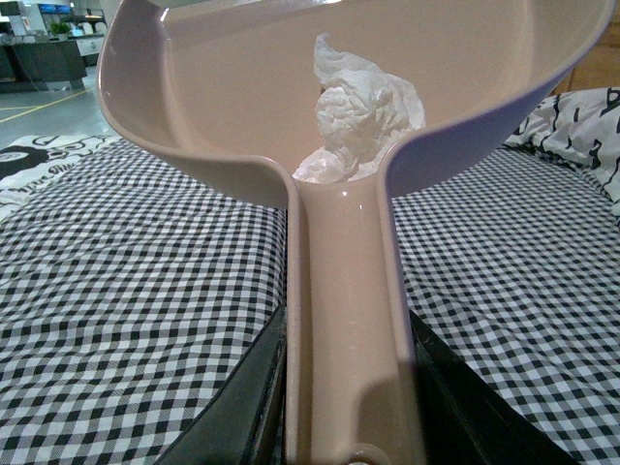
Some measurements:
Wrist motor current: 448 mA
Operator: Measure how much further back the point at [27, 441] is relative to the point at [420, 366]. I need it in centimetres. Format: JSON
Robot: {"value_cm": 26.1}
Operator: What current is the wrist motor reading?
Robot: The wrist motor current reads 448 mA.
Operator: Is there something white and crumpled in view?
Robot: Yes, there is something white and crumpled in view.
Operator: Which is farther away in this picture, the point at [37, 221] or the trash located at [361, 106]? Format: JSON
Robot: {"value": "point at [37, 221]"}
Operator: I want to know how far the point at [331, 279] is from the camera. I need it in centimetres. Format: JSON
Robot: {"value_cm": 9.4}
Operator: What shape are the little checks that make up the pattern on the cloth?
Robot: The little checks are square.
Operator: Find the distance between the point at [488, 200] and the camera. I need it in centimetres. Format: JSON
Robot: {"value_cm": 87.4}
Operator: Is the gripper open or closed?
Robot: Closed around a handle
